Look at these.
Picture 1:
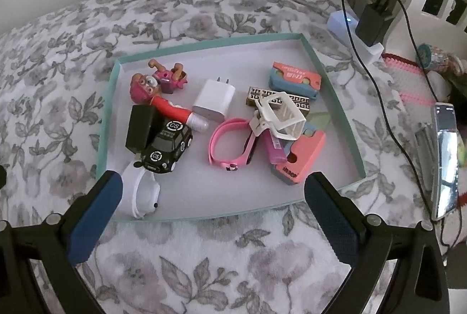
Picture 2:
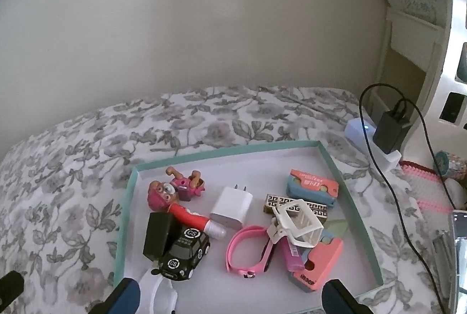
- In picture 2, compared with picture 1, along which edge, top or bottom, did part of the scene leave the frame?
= bottom
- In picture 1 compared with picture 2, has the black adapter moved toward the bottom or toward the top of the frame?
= toward the top
